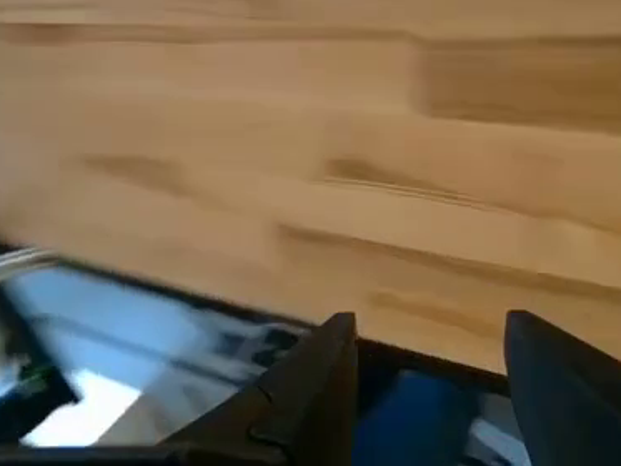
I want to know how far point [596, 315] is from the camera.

I'd say 0.287 m.

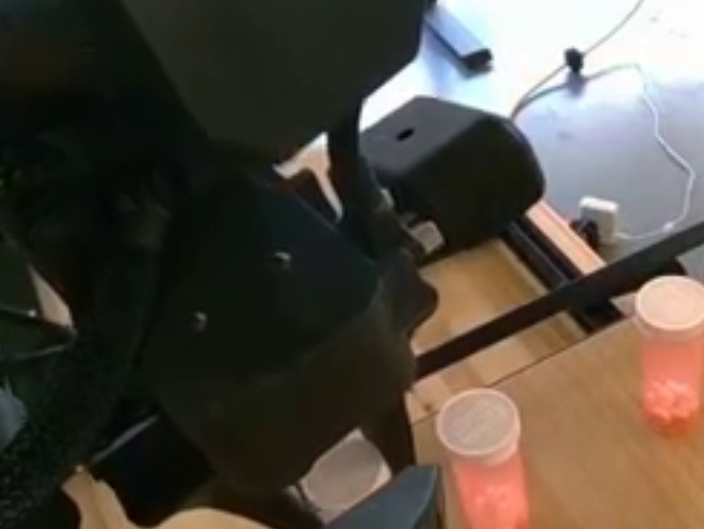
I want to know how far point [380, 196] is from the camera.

I'd say 0.218 m.

